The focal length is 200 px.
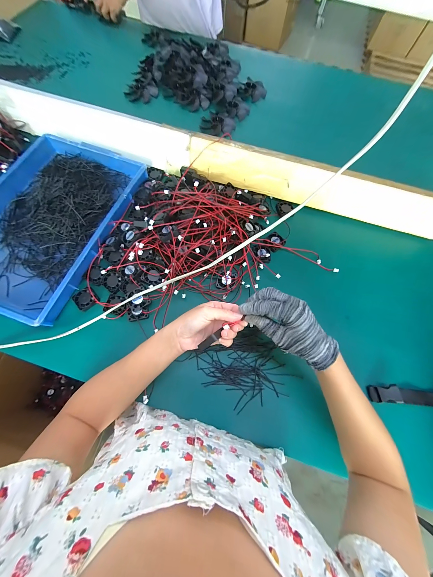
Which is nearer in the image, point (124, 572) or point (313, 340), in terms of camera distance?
point (124, 572)

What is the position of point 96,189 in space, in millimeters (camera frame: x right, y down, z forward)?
(-286, -237, 473)

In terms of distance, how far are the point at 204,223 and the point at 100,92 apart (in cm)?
67.3

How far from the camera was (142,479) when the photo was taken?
19.2cm

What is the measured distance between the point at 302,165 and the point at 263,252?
0.664 feet

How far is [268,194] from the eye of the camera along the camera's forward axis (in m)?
0.503

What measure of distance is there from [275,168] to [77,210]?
0.454 meters

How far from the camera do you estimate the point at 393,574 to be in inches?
6.43

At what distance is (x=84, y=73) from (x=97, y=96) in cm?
15.8

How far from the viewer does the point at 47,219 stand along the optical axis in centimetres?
43.6

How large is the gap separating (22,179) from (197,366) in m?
0.621

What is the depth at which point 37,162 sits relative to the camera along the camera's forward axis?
1.646ft

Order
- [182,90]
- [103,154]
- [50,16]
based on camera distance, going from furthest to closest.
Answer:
1. [50,16]
2. [182,90]
3. [103,154]

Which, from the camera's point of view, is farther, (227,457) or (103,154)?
(103,154)

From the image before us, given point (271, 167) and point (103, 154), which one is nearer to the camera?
point (271, 167)

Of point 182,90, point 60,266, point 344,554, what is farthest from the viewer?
point 182,90

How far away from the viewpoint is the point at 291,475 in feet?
3.091

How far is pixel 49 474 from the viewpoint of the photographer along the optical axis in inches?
7.70

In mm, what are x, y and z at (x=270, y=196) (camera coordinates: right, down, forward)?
(139, -236, 507)

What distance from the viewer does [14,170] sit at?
1.567 ft

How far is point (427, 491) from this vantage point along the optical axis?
1.179ft

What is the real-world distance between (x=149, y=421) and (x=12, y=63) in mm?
1229

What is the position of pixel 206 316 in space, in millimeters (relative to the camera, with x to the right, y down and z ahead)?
(-15, 41, 291)
